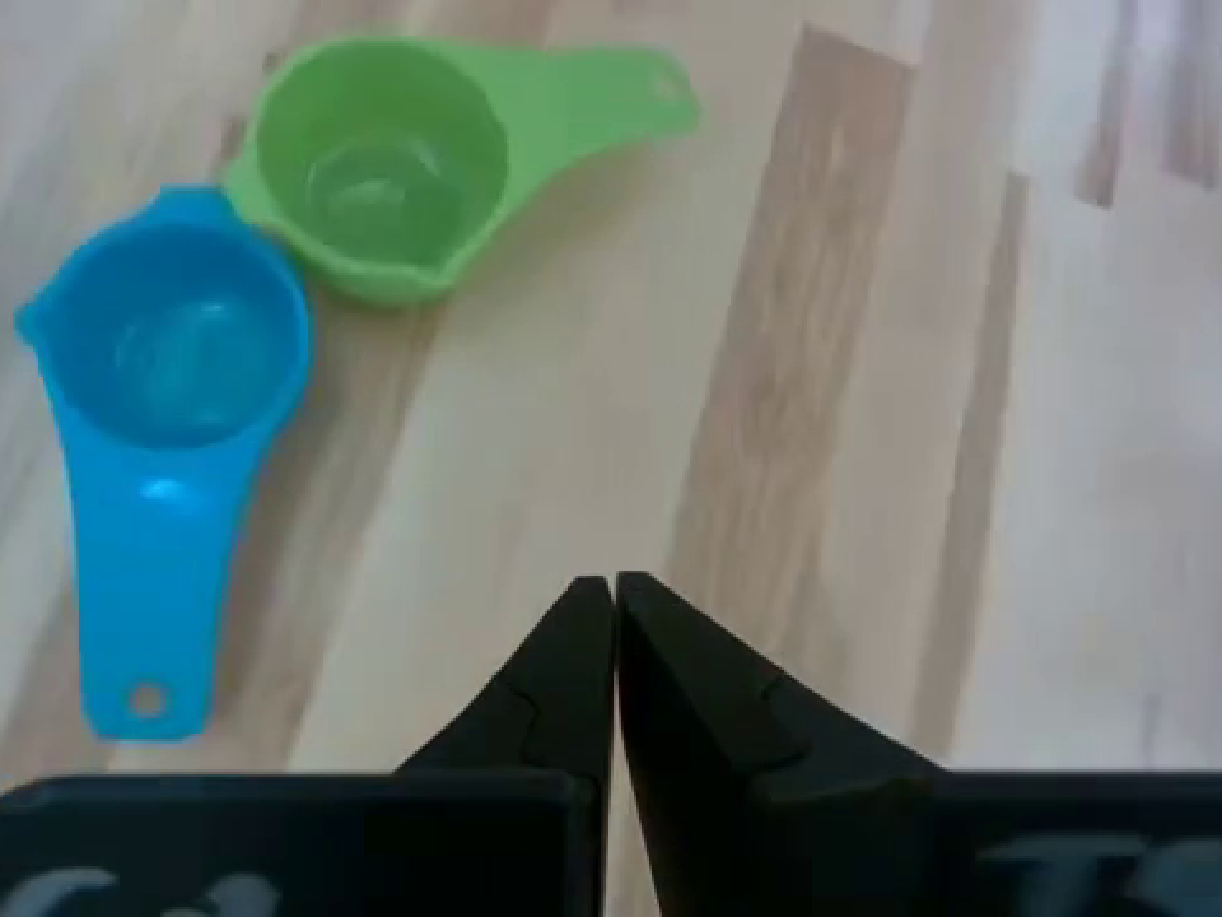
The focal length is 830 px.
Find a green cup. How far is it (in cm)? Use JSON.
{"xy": [411, 136], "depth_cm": 25.0}
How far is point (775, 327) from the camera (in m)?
0.274
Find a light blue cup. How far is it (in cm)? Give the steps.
Position in the image: (166, 327)
Endpoints: (143, 209), (218, 636)
Apparent span = √((218 - 143)² + (636 - 209)²) = 434 px
Physical span ≈ 11.0 cm
Distance = focal length · physical span / apparent span = 830 · 11.0 / 434 = 21.0 cm
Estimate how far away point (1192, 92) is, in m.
0.325
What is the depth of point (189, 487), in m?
0.201
